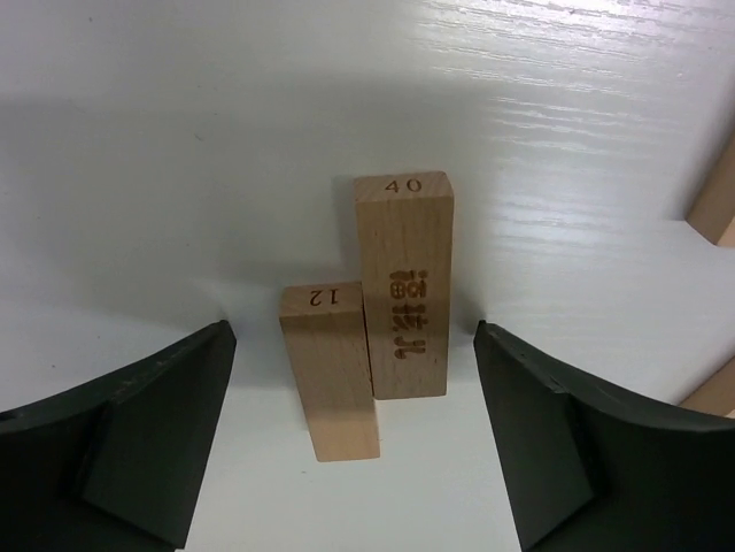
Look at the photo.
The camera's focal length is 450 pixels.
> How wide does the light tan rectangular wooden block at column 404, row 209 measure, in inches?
0.9 inches
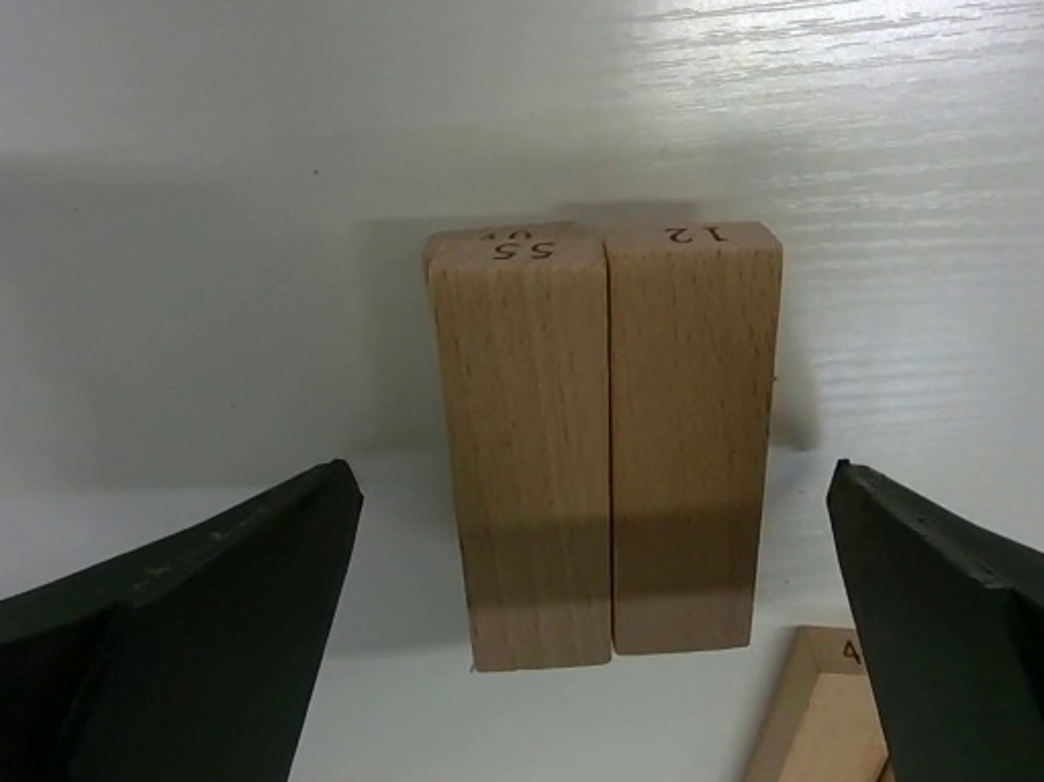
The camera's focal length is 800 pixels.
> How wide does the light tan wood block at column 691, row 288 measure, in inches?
0.9 inches
